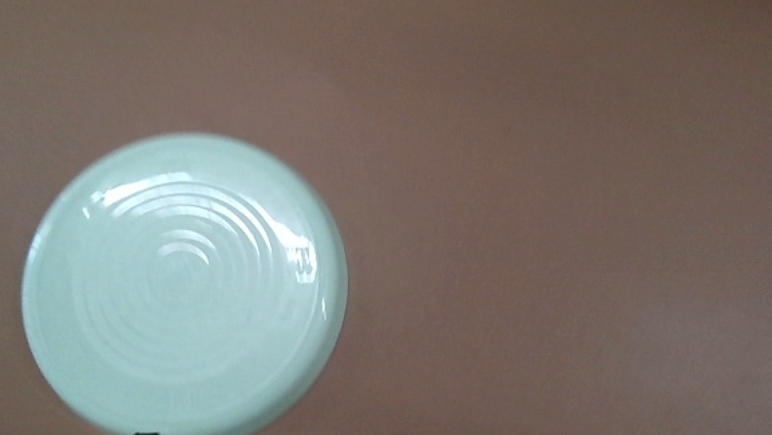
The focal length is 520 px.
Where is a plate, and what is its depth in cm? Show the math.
Pixel: (185, 275)
Opposite edges: (28, 256), (341, 322)
Size in the image = √((341 - 28)² + (322 - 256)²) = 320 px
Real size ≈ 17.6 cm
Distance = focal length × real size / size in the image = 520 × 17.6 / 320 = 28.6 cm
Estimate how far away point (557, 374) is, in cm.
28.7
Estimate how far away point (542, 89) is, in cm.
32.6
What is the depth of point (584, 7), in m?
0.341
